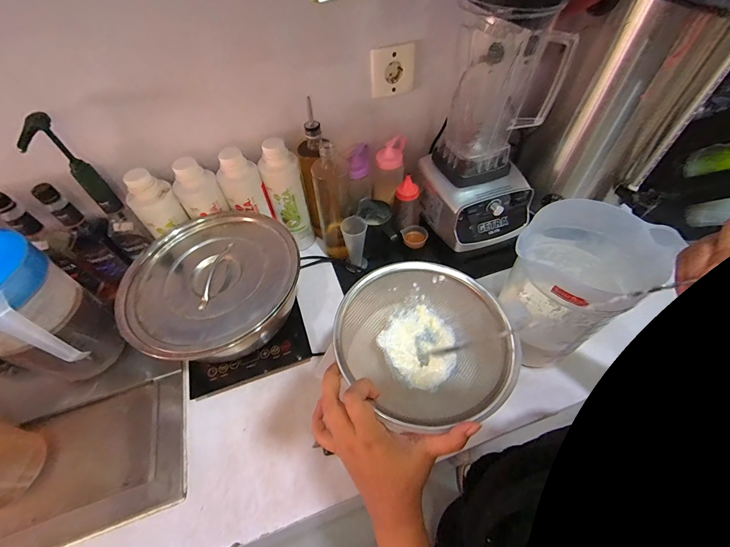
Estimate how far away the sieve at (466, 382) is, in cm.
38.2
